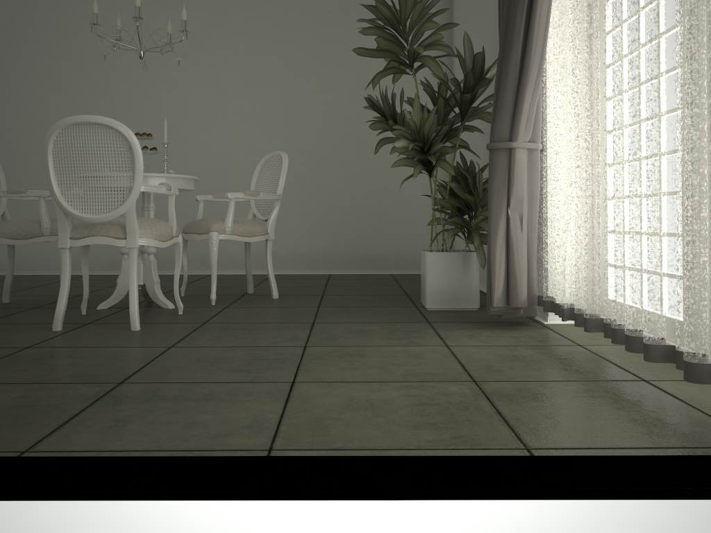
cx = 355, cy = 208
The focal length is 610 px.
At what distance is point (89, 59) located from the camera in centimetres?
626

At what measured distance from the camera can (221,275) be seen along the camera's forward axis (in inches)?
238

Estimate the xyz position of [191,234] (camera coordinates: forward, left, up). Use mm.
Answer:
(4156, 1109, -174)

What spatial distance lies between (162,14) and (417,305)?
423 centimetres

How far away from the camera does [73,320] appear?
3356 millimetres

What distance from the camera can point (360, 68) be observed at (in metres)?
6.29

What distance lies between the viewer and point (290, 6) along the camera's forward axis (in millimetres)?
6293

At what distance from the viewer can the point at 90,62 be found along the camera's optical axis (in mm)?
6263

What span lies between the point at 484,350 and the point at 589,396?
71 centimetres

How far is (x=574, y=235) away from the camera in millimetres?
2718

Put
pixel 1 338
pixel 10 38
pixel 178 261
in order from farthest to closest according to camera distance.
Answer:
pixel 10 38
pixel 178 261
pixel 1 338

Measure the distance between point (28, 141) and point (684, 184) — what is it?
6.23 metres

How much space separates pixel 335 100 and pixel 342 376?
14.6 ft

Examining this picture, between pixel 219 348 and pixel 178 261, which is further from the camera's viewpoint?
pixel 178 261

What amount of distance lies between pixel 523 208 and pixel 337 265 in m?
3.38

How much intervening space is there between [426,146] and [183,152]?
3.46m

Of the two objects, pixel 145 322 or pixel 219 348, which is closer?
pixel 219 348

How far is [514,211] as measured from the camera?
3.08 meters

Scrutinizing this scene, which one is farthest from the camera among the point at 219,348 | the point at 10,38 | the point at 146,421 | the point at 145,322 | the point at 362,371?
the point at 10,38

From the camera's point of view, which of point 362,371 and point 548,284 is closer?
point 362,371

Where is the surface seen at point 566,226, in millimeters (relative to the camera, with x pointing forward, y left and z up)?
(2829, -976, -83)

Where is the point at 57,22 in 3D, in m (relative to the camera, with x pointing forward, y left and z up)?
(6.27, 3.04, 1.90)

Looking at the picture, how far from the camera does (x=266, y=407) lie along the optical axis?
71.1 inches
